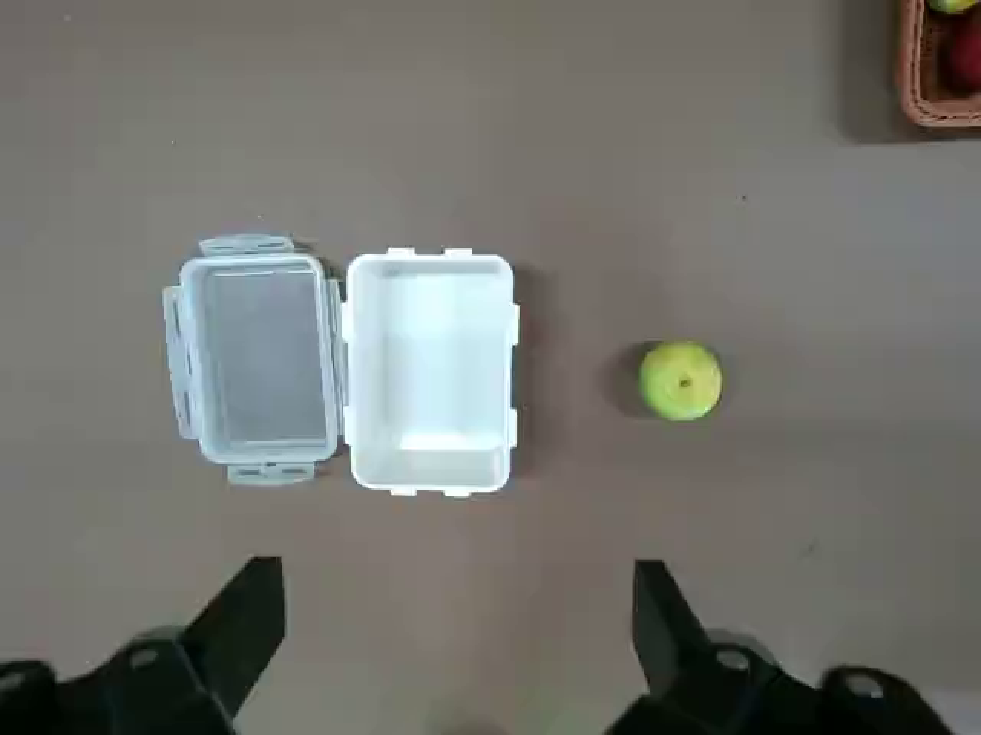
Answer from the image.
What's the minimum gripper opening that fits around the green apple at (679, 371)?
7.8 cm
How far does the green apple at (679, 371) sit from the white plastic box at (284, 368)?
41.7 cm
